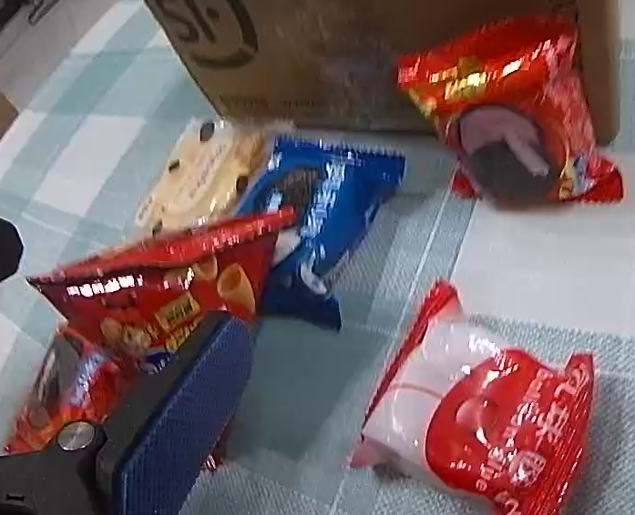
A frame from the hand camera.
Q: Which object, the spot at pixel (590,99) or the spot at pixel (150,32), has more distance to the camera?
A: The spot at pixel (150,32).
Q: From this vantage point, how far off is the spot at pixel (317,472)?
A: 7.5 inches.
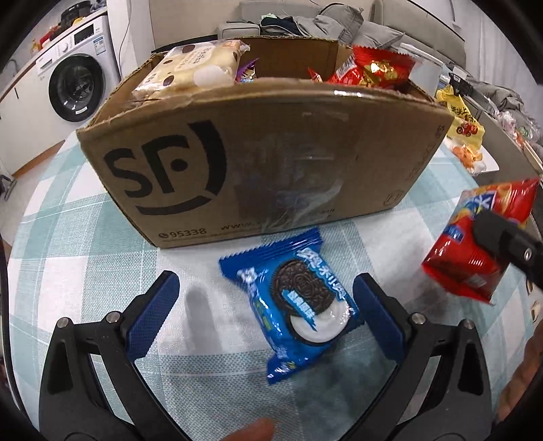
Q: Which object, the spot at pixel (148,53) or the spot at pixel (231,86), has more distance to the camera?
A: The spot at pixel (148,53).
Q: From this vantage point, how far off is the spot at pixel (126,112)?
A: 2.8 inches.
